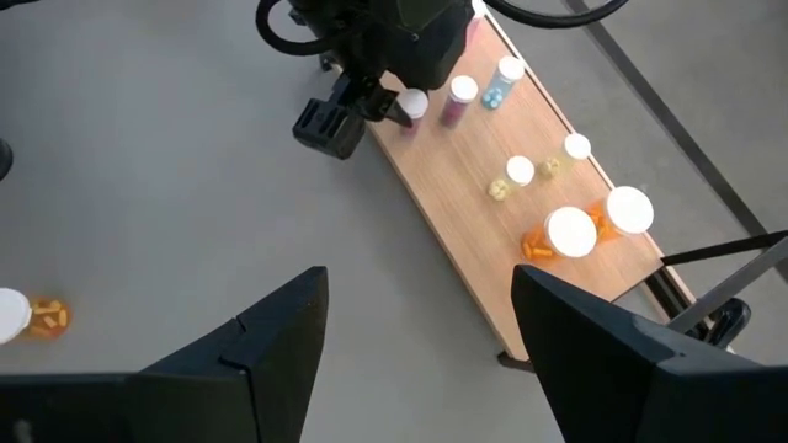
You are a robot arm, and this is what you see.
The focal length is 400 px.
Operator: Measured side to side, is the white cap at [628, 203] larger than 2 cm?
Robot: Yes
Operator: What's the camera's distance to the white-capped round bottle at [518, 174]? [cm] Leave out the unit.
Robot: 36.3
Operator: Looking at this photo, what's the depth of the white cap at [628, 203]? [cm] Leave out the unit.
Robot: 36.1
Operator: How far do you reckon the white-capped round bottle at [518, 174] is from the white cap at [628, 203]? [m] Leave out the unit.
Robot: 0.103
